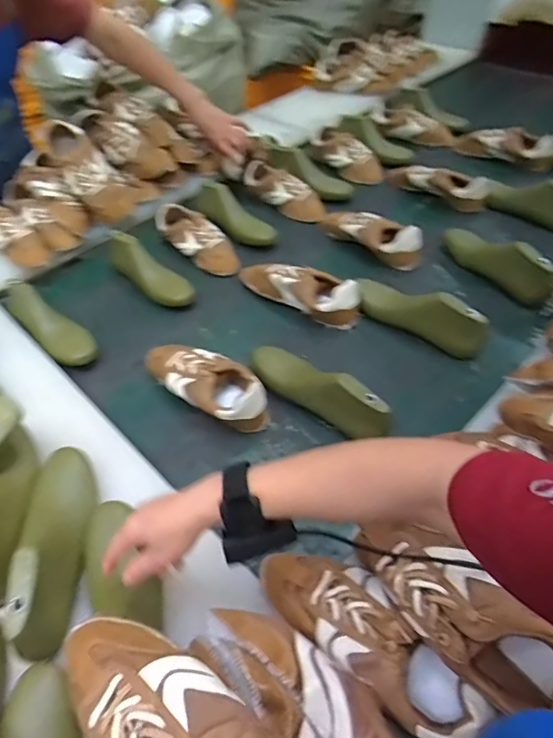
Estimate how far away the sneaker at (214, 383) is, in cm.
79.3
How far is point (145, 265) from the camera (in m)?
0.955
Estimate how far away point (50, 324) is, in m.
0.862
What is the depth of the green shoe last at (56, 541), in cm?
57.1
